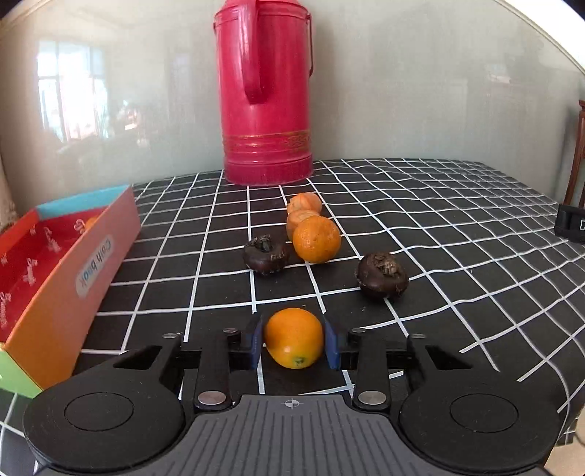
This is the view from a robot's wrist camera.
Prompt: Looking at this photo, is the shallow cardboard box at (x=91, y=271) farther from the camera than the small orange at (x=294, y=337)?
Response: yes

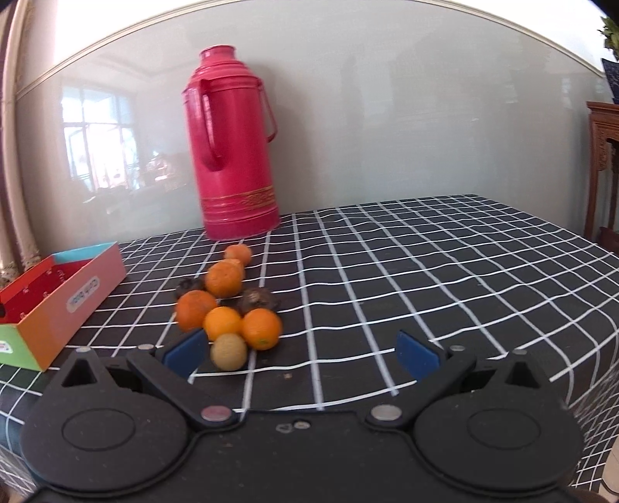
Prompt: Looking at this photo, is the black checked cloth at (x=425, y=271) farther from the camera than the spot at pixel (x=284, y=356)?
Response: yes

